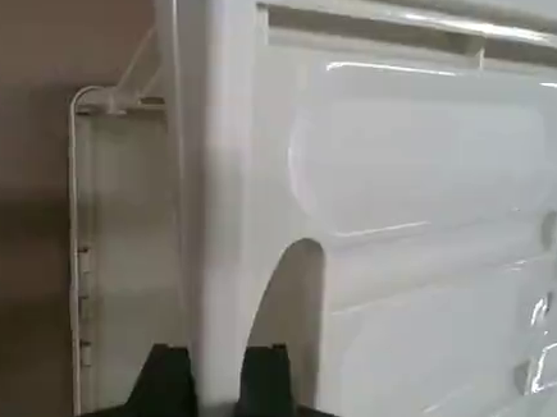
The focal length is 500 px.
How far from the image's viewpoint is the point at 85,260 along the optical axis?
12.37 inches

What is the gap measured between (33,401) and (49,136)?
6.79 inches

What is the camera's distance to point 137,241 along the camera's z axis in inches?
12.83

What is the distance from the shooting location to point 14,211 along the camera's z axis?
11.64 inches

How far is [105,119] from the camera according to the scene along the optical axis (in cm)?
31.5

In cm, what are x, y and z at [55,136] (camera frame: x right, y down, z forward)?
(-14.0, -4.6, 30.4)

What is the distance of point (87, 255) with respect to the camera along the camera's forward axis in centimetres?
31.6

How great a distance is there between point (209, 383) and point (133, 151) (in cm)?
23.1

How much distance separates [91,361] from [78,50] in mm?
203

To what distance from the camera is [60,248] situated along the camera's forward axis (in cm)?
31.2

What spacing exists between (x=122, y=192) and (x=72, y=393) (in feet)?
0.459

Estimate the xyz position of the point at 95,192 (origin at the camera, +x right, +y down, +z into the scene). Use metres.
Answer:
(-0.120, -0.010, 0.318)

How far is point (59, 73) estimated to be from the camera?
0.301 m

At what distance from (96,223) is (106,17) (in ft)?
0.437

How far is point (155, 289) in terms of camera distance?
331 mm

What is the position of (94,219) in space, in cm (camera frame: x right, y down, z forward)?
(-12.1, 0.7, 31.9)

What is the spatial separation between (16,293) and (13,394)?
0.066m

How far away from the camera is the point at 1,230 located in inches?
11.53
